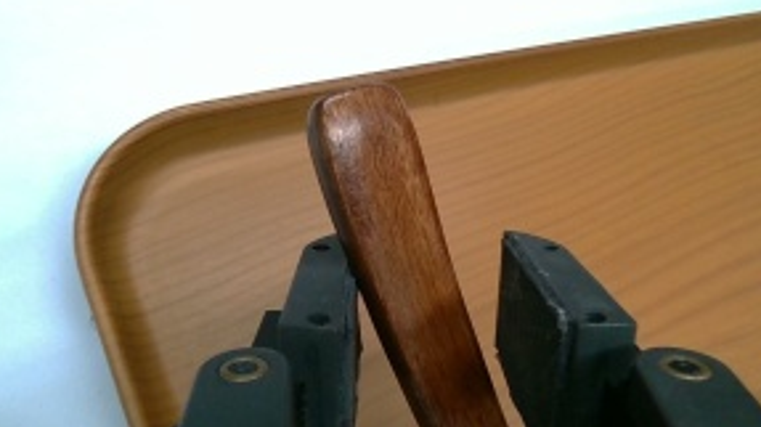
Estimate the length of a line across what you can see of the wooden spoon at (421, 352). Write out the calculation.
Real size ~ 1.5 cm
Endpoints: (391, 363), (476, 334)
Size in the image = sqrt((476 - 391)**2 + (363 - 334)**2) = 90 px
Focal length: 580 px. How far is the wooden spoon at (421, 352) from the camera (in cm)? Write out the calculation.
Distance = focal length * real size / size in the image = 580 * 1.5 / 90 = 9.7 cm
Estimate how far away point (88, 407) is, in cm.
11.6
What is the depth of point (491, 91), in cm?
18.1
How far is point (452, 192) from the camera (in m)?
0.162
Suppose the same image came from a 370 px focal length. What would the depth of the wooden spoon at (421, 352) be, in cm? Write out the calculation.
Distance = focal length * real size / size in the image = 370 * 1.5 / 90 = 6.2 cm
